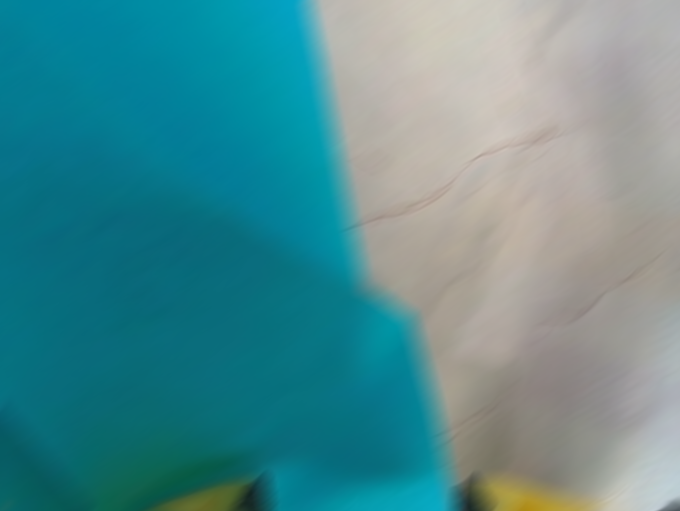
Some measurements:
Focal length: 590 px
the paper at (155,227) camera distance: 7.4 centimetres
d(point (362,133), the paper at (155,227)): 3.8 centimetres
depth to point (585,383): 16.5 centimetres
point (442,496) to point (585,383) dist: 6.7 centimetres
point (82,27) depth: 6.6 centimetres
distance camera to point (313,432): 9.5 centimetres
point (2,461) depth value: 6.7 centimetres
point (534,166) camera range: 12.9 centimetres
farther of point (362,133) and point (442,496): point (442,496)
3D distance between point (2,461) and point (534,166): 11.2 centimetres
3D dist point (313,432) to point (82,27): 6.6 centimetres
